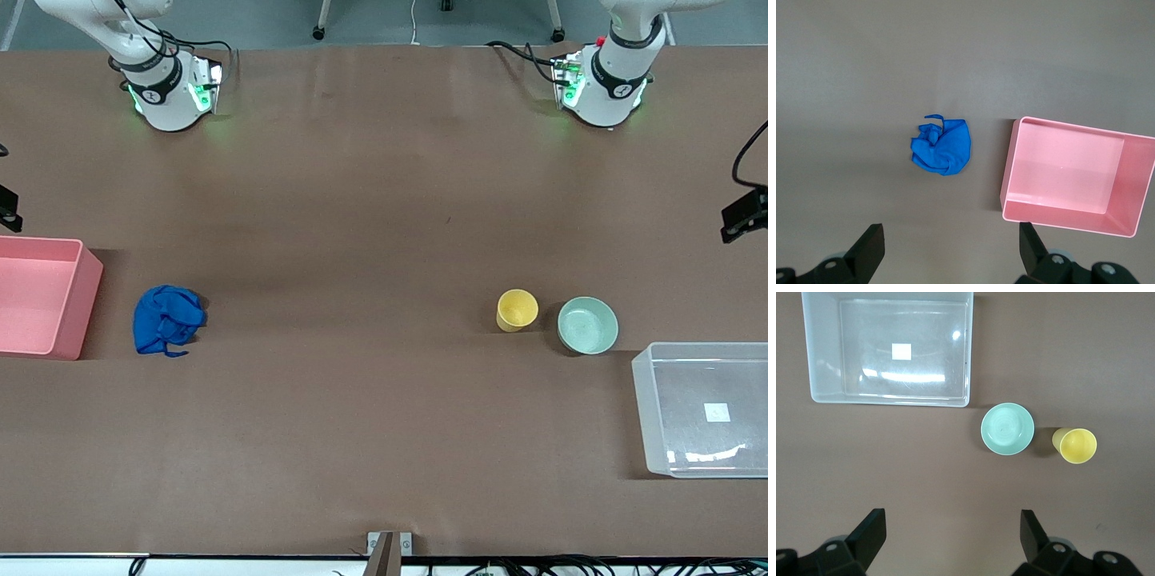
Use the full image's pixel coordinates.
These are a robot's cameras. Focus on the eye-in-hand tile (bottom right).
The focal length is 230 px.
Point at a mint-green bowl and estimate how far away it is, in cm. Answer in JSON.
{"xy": [1007, 429], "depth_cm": 56.1}
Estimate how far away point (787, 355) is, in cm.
54.1
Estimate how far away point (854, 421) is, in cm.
56.7
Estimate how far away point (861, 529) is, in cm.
12.1
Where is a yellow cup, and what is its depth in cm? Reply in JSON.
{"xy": [1077, 444], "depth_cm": 53.0}
